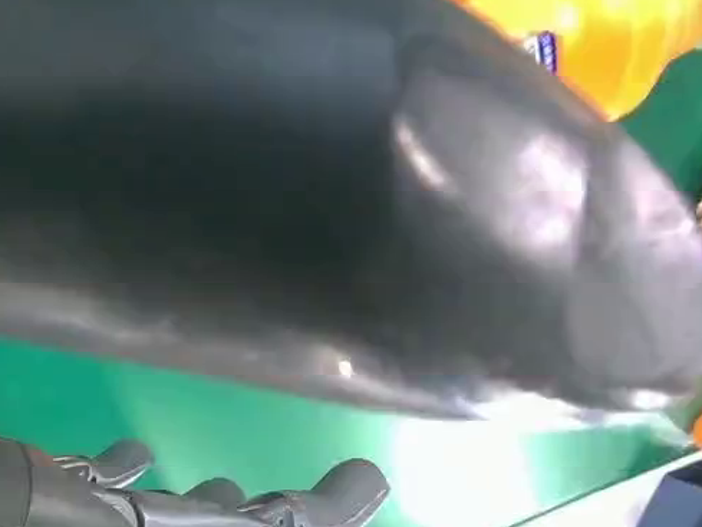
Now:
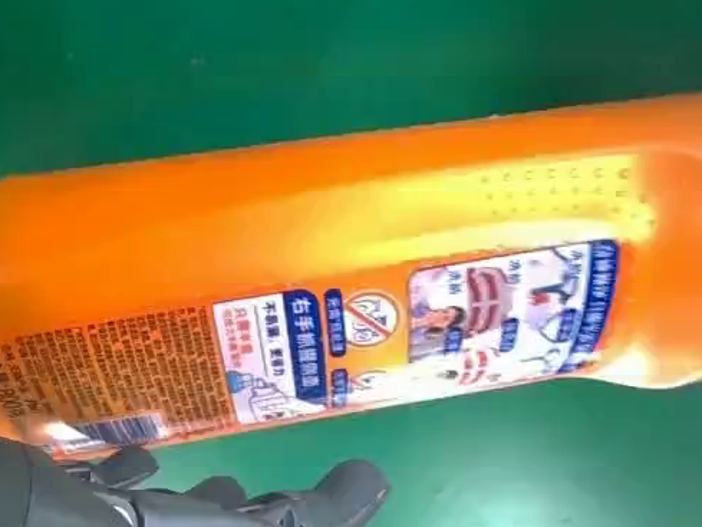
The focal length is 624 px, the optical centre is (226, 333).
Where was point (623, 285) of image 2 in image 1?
[557, 61]
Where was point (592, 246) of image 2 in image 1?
[540, 37]
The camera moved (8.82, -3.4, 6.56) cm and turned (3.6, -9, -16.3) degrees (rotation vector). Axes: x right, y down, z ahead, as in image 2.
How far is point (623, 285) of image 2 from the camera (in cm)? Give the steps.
Same point in image 1: (557, 61)
Lens distortion: small
Corrected for the turn = (557, 61) rotated by (-3.6, 9, 16.3) degrees = (752, 205)
Disparity in x = 752 − 623 = 129 px
Pixels from centre = 752 − 226 = 526 px
Depth = (focal length × move right − pixels from centre × move ahead) ÷ disparity = (624 × 8.82 − 526 × 6.56) ÷ 129 = (5503.68 − 3450.56) ÷ 129 = 2053.12 ÷ 129 = 15.9 cm
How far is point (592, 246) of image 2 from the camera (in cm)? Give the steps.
Same point in image 1: (540, 37)
Lens distortion: small
Corrected for the turn = (540, 37) rotated by (-3.6, 9, 16.3) degrees = (738, 176)
Disparity in x = 738 − 592 = 146 px
Pixels from centre = 738 − 226 = 512 px
Depth = (focal length × move right − pixels from centre × move ahead) ÷ disparity = (624 × 8.82 − 512 × 6.56) ÷ 146 = (5503.68 − 3358.72) ÷ 146 = 2144.96 ÷ 146 = 14.7 cm
